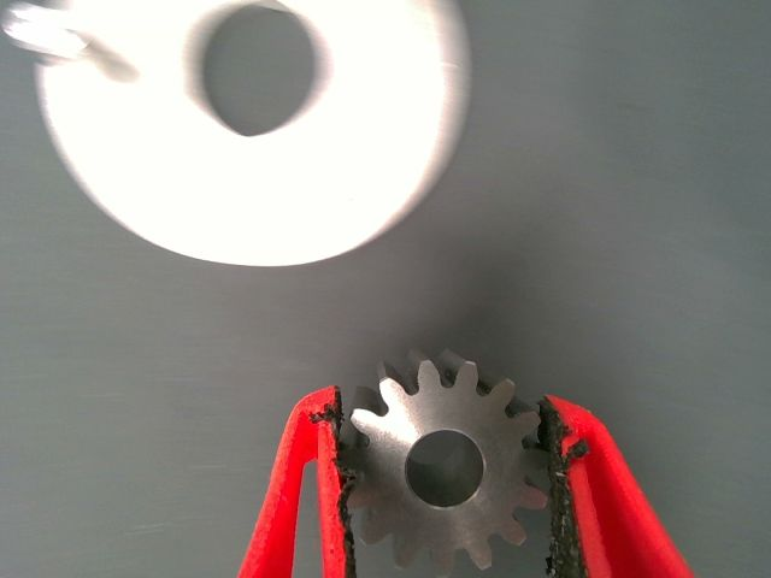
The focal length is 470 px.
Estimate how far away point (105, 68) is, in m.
0.158
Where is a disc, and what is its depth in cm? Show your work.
Position in the image: (253, 145)
Edges: (51, 133), (453, 133)
Span in the image = 453 − 51 = 402 px
Physical span ≈ 14.2 cm
Distance from the camera = focal length × physical span / span in the image = 470 × 14.2 / 402 = 16.6 cm
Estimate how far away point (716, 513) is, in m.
0.169
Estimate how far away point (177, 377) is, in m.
0.164
